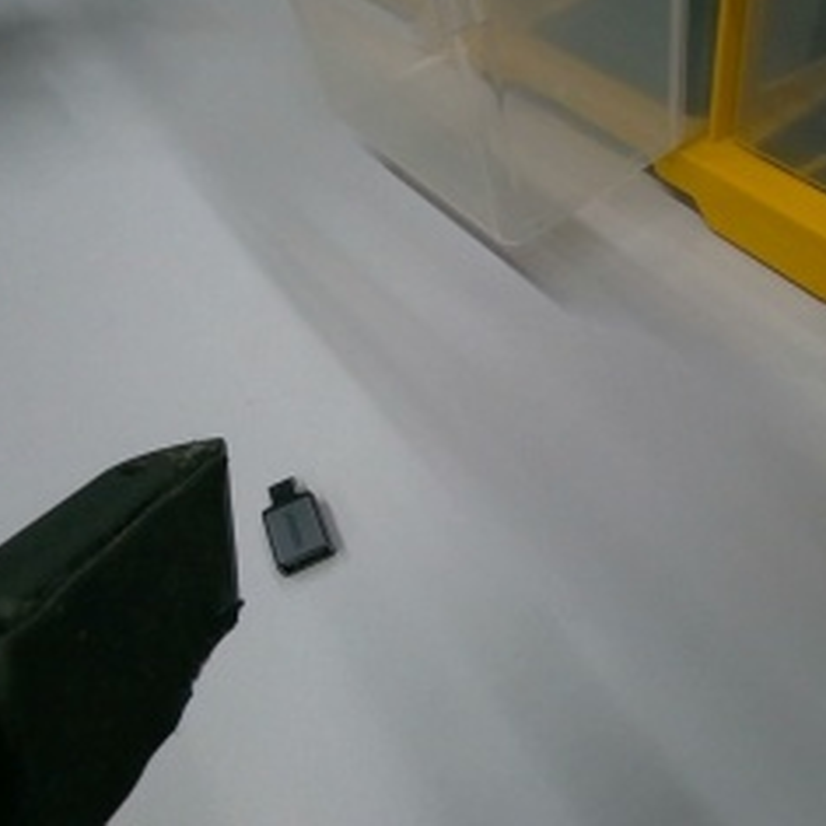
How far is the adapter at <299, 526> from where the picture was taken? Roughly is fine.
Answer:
Depth: 20 centimetres.
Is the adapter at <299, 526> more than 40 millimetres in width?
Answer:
No.
